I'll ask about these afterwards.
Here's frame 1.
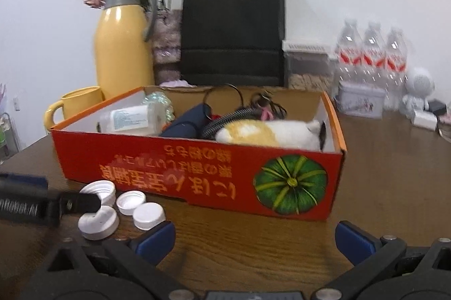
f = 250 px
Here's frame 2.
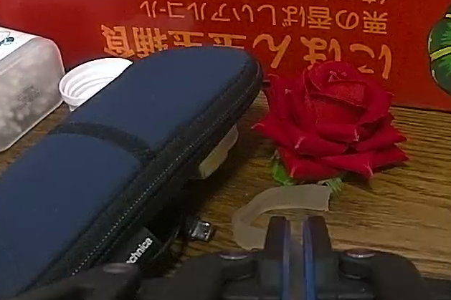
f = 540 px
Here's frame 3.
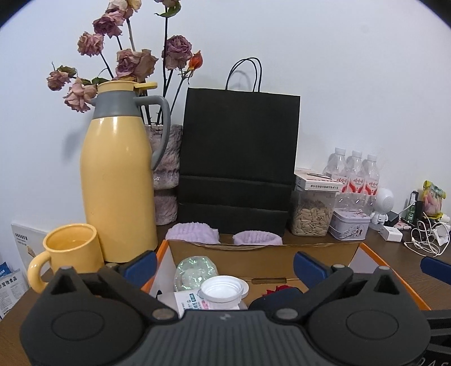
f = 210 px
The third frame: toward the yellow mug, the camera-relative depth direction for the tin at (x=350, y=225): closer
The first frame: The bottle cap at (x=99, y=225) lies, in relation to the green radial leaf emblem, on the left side of it in the image.
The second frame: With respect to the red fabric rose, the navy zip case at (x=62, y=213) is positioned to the left in the frame.
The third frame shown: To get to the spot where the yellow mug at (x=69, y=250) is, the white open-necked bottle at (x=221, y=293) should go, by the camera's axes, 20.4 cm to the left, 2.0 cm up and 3.3 cm forward.
